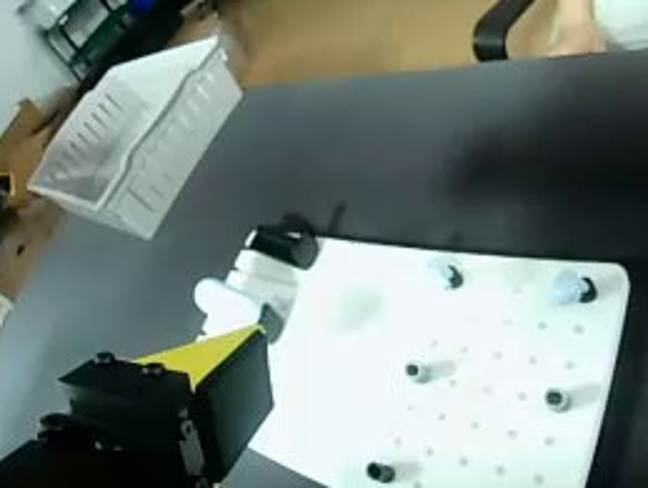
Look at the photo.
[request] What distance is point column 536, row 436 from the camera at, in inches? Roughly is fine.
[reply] 9in.
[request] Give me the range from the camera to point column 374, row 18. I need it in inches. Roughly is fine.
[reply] 84in.
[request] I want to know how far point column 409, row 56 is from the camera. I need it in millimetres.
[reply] 1830mm.
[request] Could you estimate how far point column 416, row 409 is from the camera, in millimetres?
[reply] 279mm.
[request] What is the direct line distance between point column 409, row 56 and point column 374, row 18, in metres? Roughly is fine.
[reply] 0.43m.
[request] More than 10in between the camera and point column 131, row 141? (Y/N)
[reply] Y.
